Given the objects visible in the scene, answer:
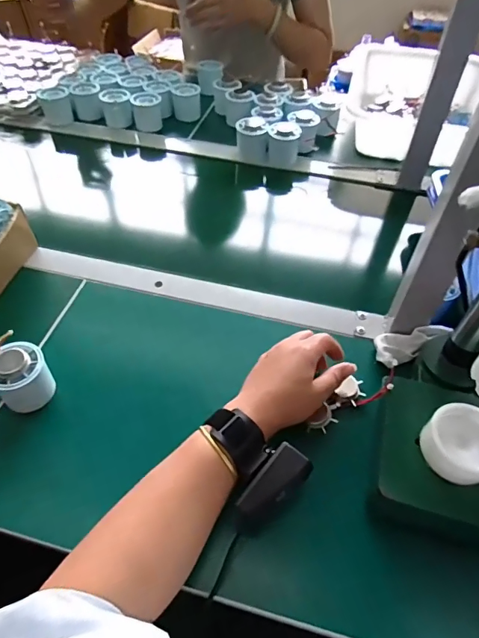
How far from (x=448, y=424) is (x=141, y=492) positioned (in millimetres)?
267

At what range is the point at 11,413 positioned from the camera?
463 mm

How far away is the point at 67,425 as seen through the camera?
1.676ft

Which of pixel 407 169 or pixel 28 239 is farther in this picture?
pixel 407 169

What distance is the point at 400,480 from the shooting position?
0.373 metres

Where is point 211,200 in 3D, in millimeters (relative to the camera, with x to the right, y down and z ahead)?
(-89, -372, 1372)

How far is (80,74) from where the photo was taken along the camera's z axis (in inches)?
35.14

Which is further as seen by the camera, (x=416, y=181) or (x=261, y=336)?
(x=416, y=181)

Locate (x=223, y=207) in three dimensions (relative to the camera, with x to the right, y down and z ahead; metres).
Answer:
(-0.049, -0.349, 1.374)

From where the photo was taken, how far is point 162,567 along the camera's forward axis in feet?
1.088

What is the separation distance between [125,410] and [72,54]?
2.944 ft

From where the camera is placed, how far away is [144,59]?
37.67 inches

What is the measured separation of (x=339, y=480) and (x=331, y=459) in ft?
0.071

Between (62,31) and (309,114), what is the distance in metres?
0.676

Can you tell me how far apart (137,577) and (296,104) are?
81.1 cm

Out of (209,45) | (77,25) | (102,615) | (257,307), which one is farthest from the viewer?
(209,45)

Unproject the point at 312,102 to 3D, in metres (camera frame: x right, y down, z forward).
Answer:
(0.139, -0.411, 0.834)

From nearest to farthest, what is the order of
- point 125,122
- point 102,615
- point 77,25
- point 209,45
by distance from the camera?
point 102,615 → point 125,122 → point 77,25 → point 209,45

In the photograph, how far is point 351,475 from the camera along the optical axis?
446 millimetres

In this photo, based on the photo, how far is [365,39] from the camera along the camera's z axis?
1.710 meters

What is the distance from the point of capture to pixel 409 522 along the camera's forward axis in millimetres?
413

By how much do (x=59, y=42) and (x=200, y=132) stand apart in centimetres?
43.3

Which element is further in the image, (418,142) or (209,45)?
(209,45)
